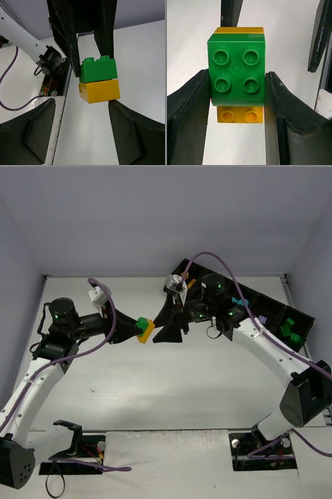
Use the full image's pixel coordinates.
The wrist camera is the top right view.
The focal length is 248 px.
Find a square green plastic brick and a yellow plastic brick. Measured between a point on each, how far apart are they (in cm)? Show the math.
Square green plastic brick: at (238, 69), depth ≈ 13.3 cm
Yellow plastic brick: at (240, 114), depth ≈ 16.1 cm
Offset across the image ≈ 3.1 cm
Depth offset = 16.1 - 13.3 = 2.8 cm
Distance = √(offset across the image² + depth offset²) = √(3.1² + 2.8²) = 4.2 cm
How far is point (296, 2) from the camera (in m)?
0.717
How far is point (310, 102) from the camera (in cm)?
53.5
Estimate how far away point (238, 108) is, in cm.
15.9
